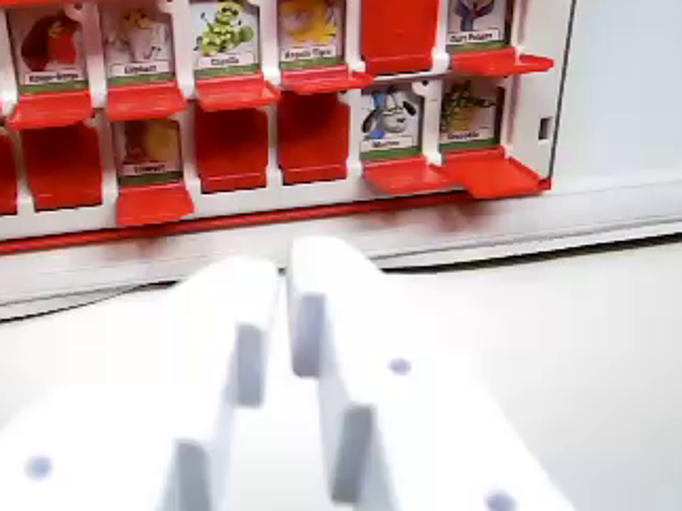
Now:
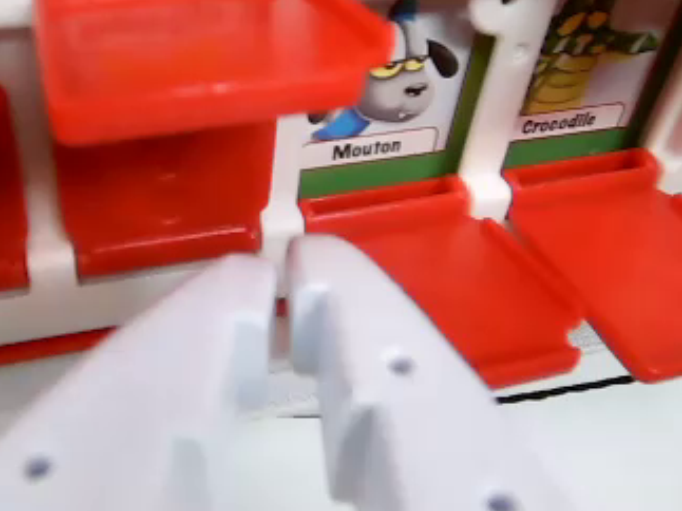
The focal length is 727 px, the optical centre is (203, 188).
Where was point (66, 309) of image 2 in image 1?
[278, 197]
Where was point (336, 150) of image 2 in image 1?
[374, 144]
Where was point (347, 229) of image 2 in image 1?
[379, 170]
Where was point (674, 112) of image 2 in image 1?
[505, 128]
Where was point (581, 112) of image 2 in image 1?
[471, 131]
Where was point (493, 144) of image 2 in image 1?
[432, 138]
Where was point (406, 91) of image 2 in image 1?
[397, 120]
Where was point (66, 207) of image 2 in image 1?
[280, 155]
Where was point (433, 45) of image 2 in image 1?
[405, 102]
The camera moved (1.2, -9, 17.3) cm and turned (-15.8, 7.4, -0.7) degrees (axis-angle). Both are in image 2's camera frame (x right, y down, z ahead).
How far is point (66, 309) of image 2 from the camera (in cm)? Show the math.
In image 1: (278, 197)
Lens distortion: small
Corrected for the turn = (278, 197) rotated by (15.8, -7.4, 0.7) degrees = (185, -7)
Parallax in y = -7 - 309 = -316 px
Pixels from centre = -7 - 188 = -195 px
Depth = (focal length * move down - pixels from centre * move ahead) / parallax = (727 * (-9) - (-195) * 17.3) / (-316) = (-6543 - (-3373.5)) / (-316) = -3169.5 / (-316) = 10.0 cm
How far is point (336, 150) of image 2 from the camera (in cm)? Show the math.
In image 1: (374, 144)
Lens distortion: small
Corrected for the turn = (374, 144) rotated by (15.8, -7.4, 0.7) degrees = (285, -61)
Parallax in y = -61 - 150 = -211 px
Pixels from centre = -61 - 188 = -249 px
Depth = (focal length * move down - pixels from centre * move ahead) / parallax = (727 * (-9) - (-249) * 17.3) / (-211) = (-6543 - (-4307.7)) / (-211) = -2235.3 / (-211) = 10.6 cm
